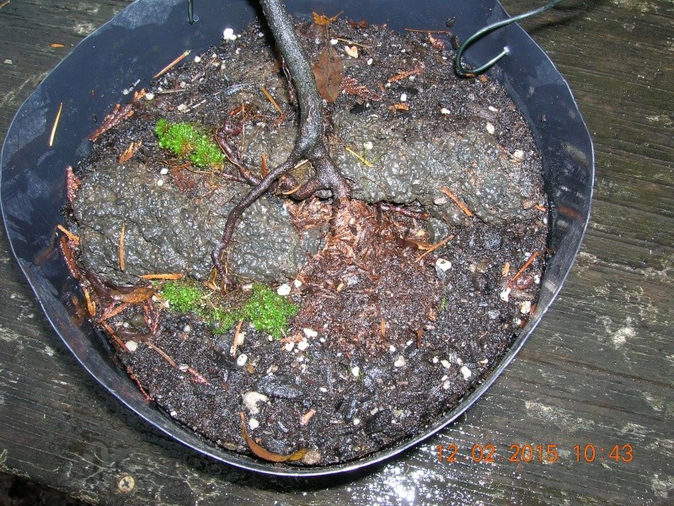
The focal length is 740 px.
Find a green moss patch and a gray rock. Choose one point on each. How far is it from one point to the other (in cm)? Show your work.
Green moss patch: at (231, 309), depth ≈ 39.5 cm
Gray rock: at (420, 169), depth ≈ 40.0 cm
Offset in the image plane ≈ 12.7 cm
Depth offset = 40.0 - 39.5 = 0.5 cm
Straight-line distance = √(offset in the image plane² + depth offset²) = √(12.7² + 0.5²) = 12.7 cm
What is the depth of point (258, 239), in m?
0.392
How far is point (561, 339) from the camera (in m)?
0.413
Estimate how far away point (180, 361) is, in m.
0.393
